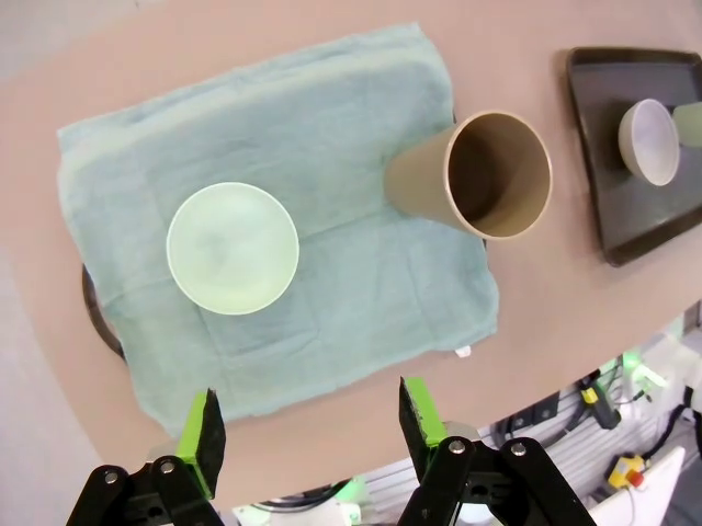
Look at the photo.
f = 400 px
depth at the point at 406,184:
32.0 centimetres.
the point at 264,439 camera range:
43.3 centimetres.
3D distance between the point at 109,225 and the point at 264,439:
29.5 centimetres.
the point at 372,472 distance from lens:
63.5 centimetres.
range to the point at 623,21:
40.0 centimetres.
